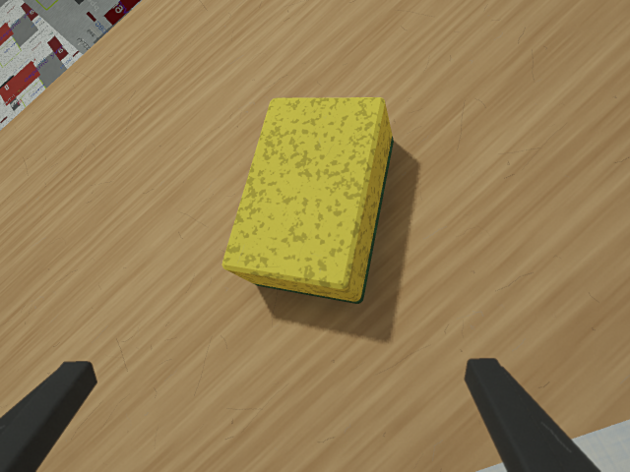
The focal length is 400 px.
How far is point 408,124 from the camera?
0.242m

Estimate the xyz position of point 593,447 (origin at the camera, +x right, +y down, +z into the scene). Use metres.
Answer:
(0.114, 0.087, 0.165)

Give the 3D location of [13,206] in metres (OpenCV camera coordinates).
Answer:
(-0.245, -0.024, 0.325)

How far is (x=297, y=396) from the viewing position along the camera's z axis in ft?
0.680

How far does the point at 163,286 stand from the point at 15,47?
6.809 ft

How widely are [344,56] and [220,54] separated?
0.102m

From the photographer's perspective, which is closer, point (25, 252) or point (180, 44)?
point (25, 252)

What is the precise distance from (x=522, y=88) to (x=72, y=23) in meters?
1.181

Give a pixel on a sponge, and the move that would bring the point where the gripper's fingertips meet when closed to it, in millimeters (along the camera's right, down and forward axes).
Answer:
[313, 198], offset (8, -52, 100)

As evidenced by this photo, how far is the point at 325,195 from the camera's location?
0.643 feet

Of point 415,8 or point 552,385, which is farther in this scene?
point 415,8

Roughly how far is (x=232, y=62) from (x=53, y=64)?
1.712 m

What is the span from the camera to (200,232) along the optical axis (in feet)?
0.855

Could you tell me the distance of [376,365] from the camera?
0.201 meters

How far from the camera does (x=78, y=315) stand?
26.8cm

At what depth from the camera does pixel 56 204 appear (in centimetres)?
31.0

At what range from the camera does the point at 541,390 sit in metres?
0.177

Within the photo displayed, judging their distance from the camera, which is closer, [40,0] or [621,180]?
[621,180]
